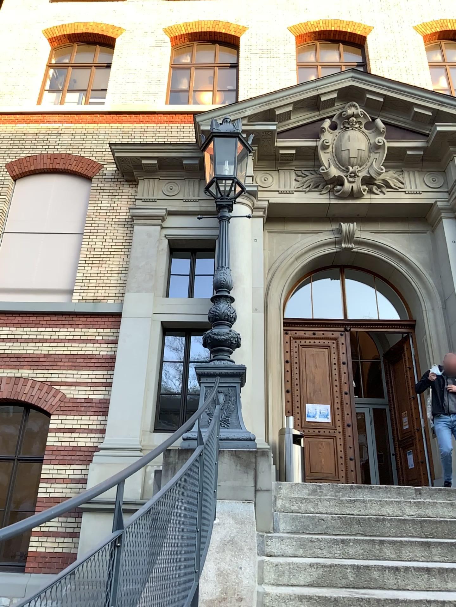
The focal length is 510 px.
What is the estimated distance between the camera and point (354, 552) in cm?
336

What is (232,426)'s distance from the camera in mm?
4387

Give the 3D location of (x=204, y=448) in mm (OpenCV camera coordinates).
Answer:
(-127, 843, 2818)

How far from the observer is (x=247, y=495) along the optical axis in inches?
154

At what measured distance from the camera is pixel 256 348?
15.9 ft

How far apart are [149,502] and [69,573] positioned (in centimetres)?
57

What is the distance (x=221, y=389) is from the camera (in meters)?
4.44

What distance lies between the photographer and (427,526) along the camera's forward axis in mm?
3785

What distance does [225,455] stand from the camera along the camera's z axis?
4.02m

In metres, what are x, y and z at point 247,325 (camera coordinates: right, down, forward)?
(0.20, 0.27, 4.95)

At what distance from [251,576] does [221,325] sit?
7.40ft

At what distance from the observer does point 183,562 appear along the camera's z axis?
7.72 feet

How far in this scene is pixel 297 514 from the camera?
3.92 m

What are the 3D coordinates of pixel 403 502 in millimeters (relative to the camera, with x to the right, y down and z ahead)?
(1475, 1718, 4219)
